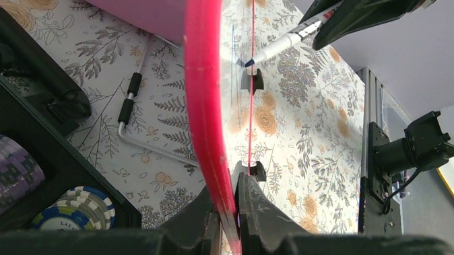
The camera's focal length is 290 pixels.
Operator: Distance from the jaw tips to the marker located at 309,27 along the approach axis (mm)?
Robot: about 104 millimetres
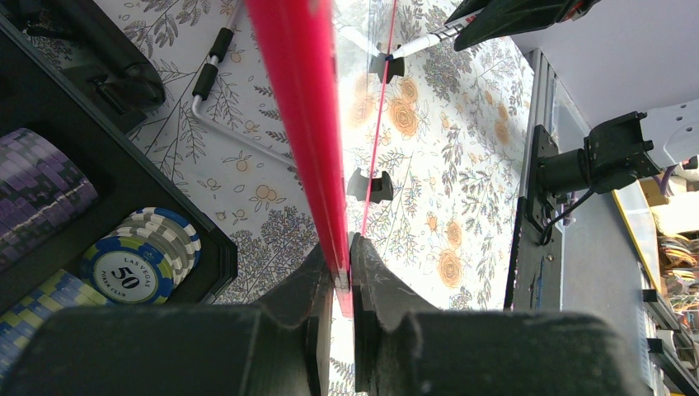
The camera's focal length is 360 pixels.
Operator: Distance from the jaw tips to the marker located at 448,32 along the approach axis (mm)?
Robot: about 185 millimetres
